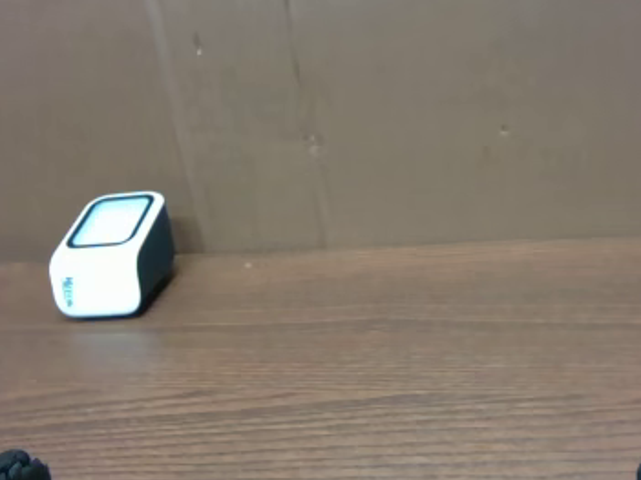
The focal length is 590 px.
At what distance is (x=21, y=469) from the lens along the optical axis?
3.44 inches

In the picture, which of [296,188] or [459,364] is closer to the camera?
[459,364]

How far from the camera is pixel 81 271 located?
1.834ft

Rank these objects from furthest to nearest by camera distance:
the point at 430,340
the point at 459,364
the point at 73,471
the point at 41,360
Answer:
1. the point at 41,360
2. the point at 430,340
3. the point at 459,364
4. the point at 73,471

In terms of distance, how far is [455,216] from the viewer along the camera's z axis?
24.02 inches

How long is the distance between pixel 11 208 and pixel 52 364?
315 mm

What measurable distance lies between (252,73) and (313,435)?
0.375 m

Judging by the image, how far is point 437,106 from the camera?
1.879ft

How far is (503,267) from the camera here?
0.554m

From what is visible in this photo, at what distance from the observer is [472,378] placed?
404mm

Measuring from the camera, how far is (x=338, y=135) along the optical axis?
607mm

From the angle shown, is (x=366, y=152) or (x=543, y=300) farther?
(x=366, y=152)

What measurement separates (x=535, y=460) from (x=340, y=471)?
11.3cm

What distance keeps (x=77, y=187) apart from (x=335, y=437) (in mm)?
486

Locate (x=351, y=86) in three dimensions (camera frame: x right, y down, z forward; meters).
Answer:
(0.032, -0.149, 0.585)

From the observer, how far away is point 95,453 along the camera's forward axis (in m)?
0.394

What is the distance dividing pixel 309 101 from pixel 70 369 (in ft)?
1.090

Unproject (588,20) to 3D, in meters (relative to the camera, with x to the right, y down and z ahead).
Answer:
(0.235, -0.191, 0.511)

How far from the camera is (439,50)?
0.552 meters

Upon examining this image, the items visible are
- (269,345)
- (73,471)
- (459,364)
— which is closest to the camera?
(73,471)

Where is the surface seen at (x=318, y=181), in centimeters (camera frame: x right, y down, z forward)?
(0.0, -6.1, 63.2)

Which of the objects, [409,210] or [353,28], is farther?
[409,210]

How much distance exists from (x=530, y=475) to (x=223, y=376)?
0.778ft
